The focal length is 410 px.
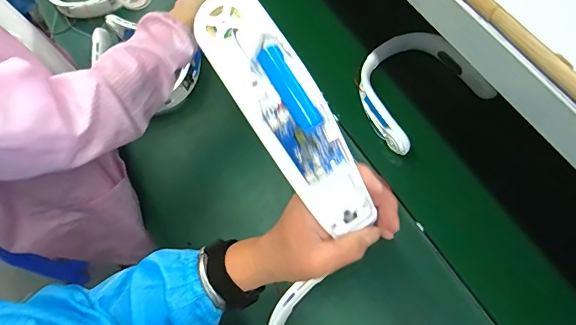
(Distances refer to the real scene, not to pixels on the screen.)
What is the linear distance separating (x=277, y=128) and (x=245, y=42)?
0.066 metres

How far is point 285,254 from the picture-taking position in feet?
1.117

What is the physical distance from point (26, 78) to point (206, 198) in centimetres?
40.9

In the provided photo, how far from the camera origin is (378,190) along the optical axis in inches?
11.90

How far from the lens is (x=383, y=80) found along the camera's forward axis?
79.1 centimetres

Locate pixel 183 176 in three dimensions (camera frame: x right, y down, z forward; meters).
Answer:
(-0.197, 0.027, 0.772)

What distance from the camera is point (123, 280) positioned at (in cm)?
39.8

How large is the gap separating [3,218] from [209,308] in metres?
0.369

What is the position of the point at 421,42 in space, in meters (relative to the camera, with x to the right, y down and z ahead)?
(0.251, -0.224, 0.766)

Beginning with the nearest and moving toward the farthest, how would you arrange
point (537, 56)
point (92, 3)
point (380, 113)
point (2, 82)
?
point (537, 56) → point (2, 82) → point (380, 113) → point (92, 3)

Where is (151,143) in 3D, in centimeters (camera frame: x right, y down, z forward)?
(-26.6, -3.8, 79.7)

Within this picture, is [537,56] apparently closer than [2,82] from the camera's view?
Yes

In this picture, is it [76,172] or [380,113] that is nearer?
[76,172]

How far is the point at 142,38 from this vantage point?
544 mm

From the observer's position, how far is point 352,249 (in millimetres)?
320

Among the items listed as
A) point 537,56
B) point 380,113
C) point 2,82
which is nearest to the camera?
point 537,56

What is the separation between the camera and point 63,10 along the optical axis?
916mm

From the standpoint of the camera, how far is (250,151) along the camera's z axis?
77.1cm

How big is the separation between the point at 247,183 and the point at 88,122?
0.356 m

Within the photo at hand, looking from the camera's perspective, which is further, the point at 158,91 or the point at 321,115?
the point at 158,91

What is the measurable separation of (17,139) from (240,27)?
0.822 feet

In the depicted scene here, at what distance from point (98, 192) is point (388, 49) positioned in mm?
569

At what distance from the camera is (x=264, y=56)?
0.949ft
